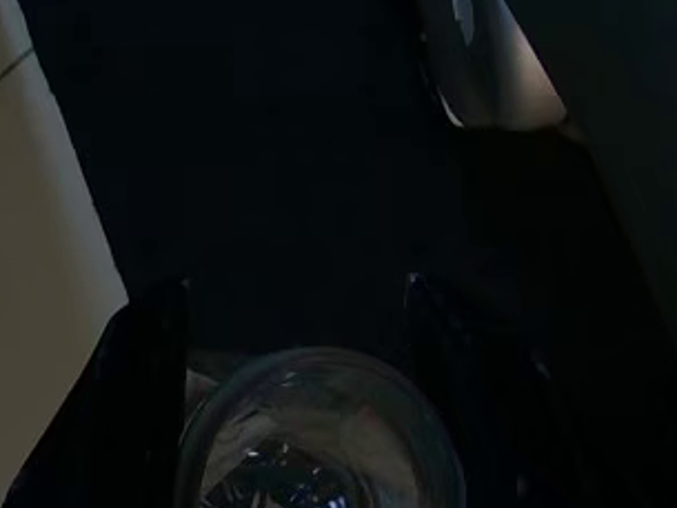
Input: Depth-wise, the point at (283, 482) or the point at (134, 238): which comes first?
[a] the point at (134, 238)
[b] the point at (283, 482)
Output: b
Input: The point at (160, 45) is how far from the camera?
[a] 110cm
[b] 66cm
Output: b
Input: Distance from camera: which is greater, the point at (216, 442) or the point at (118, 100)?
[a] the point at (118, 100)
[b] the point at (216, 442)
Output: a
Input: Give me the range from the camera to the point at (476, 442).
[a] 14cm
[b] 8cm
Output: b
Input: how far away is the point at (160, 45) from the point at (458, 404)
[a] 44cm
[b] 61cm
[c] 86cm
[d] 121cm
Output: b
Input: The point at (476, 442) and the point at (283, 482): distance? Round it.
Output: 2cm
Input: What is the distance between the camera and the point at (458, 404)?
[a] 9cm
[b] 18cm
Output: a
